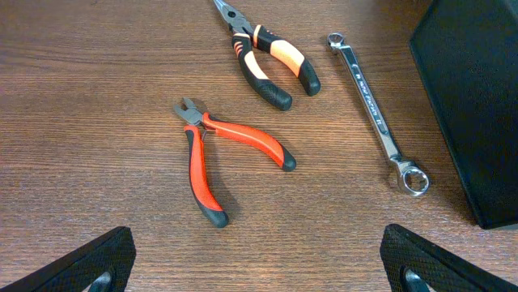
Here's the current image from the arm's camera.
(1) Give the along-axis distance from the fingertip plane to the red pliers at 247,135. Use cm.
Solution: 11.2 centimetres from the fingertips.
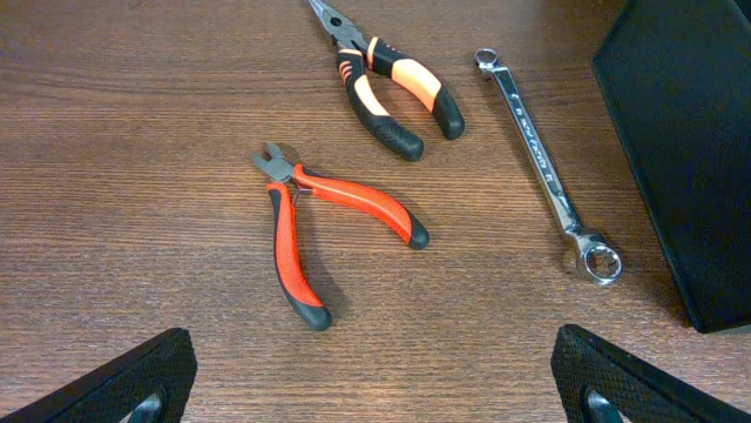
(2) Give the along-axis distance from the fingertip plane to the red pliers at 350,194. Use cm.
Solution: 11.3 centimetres from the fingertips.
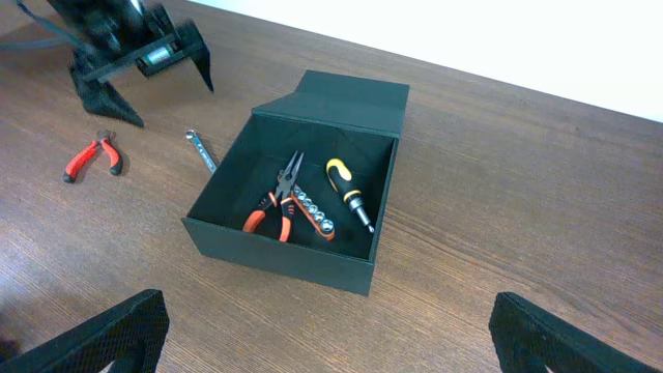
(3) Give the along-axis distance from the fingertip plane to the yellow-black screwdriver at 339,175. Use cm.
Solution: 34.5 centimetres from the fingertips.
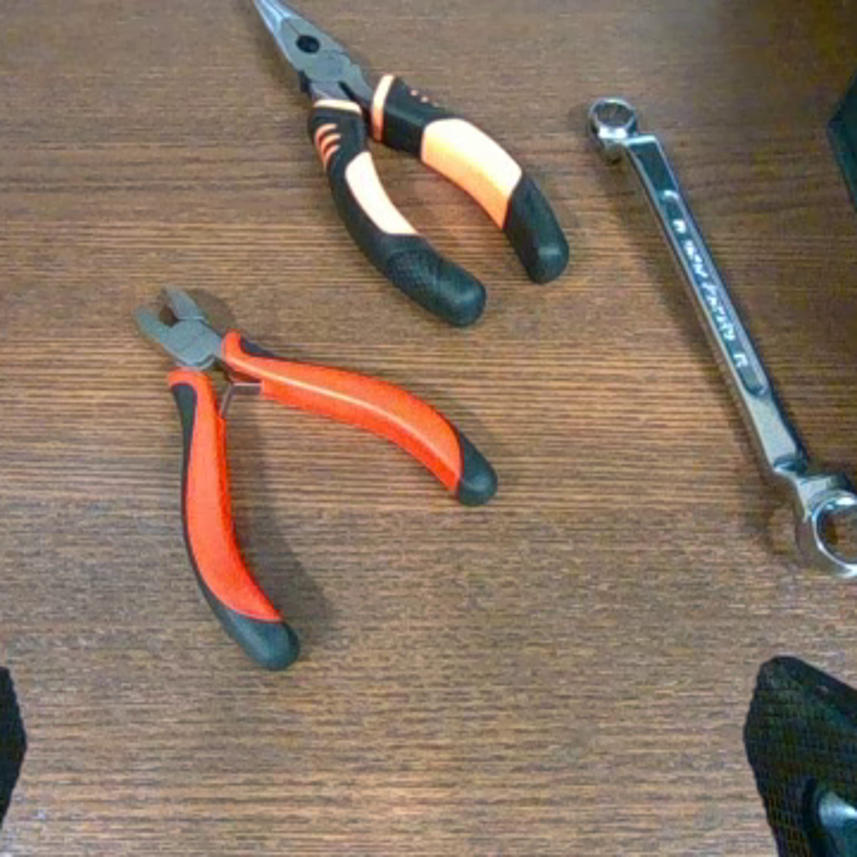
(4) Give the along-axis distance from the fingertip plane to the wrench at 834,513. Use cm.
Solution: 9.2 centimetres from the fingertips.
